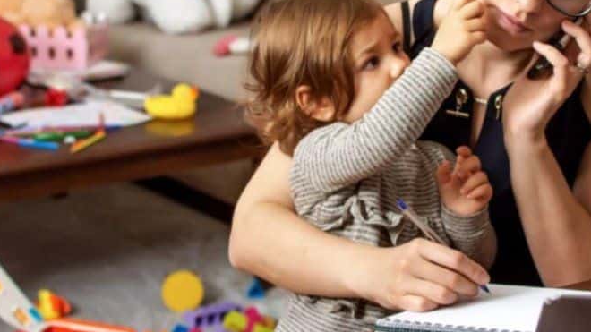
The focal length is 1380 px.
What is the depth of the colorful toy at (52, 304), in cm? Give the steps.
Opposite edges: (36, 304), (71, 304)
True size ≈ 7.5 cm
Apparent size = 71 - 36 = 35 px
Distance from the camera = focal length · true size / apparent size = 1380 · 7.5 / 35 = 295.7 cm
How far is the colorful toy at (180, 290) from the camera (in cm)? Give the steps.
Opposite edges: (160, 290), (205, 290)
True size ≈ 10.0 cm
Apparent size = 205 - 160 = 45 px
Distance from the camera = focal length · true size / apparent size = 1380 · 10.0 / 45 = 306.7 cm
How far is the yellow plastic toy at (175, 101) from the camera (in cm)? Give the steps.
Opposite edges: (143, 103), (198, 99)
True size ≈ 12.4 cm
Apparent size = √((198 - 143)² + (103 - 99)²) = 55 px
Distance from the camera = focal length · true size / apparent size = 1380 · 12.4 / 55 = 311.1 cm
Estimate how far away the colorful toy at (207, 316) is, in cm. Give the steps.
Opposite edges: (181, 320), (241, 307)
True size ≈ 13.3 cm
Apparent size = √((241 - 181)² + (320 - 307)²) = 61 px
Distance from the camera = focal length · true size / apparent size = 1380 · 13.3 / 61 = 300.9 cm
